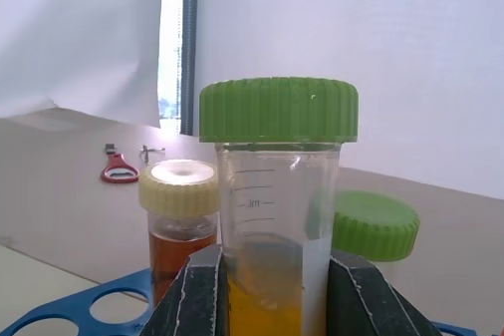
How wide does the green cap at pixel (263, 110) measure?
0.012 m
The green cap at pixel (263, 110) is how far from the camera?
0.072 m
Longest side of the green cap at pixel (263, 110) — how long?
0.032 m
